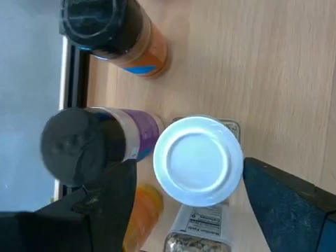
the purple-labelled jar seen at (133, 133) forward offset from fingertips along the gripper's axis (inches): 1.7
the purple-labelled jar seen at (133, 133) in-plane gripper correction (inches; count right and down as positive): -1.3, 0.0
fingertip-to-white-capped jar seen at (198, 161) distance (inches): 0.2
